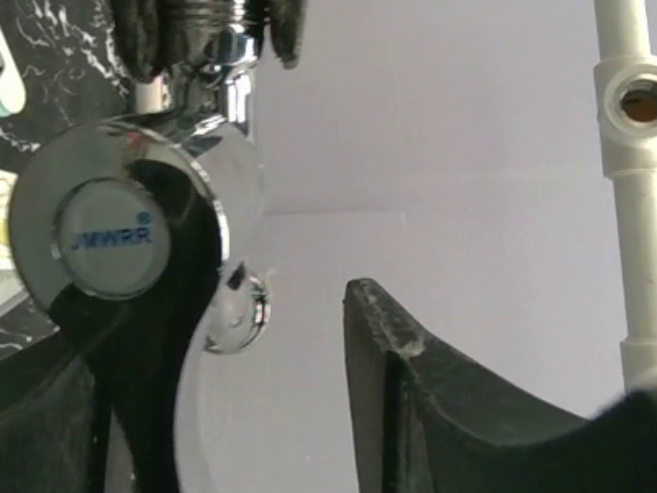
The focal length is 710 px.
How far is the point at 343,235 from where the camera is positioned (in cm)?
76.4

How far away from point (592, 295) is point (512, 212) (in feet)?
0.367

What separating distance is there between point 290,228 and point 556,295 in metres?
0.279

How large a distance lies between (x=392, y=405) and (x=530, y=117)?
2.352ft

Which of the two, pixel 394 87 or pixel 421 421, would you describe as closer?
pixel 421 421

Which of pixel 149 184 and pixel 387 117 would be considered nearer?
pixel 149 184

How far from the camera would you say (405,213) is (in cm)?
75.8

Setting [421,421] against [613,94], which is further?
[613,94]

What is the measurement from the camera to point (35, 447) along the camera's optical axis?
0.077m

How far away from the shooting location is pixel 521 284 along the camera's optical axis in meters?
0.727

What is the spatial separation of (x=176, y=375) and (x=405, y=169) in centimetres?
69.4

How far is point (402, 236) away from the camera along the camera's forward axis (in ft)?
2.473

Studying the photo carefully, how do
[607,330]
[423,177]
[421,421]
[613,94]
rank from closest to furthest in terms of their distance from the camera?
1. [421,421]
2. [613,94]
3. [607,330]
4. [423,177]

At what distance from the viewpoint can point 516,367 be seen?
0.723 meters

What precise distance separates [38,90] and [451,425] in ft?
1.600

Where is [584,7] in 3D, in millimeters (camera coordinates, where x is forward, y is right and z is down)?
(775, 277, -261)

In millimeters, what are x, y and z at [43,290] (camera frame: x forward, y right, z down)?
(90, -37, 6)

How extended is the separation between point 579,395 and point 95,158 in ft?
2.266

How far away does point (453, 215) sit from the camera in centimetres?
75.1

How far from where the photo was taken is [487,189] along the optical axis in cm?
75.1

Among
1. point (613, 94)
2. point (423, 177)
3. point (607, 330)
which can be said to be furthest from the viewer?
point (423, 177)

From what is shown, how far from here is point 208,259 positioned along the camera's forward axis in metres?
0.086

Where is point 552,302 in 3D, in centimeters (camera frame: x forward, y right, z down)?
(72.1, 22.1, 5.4)
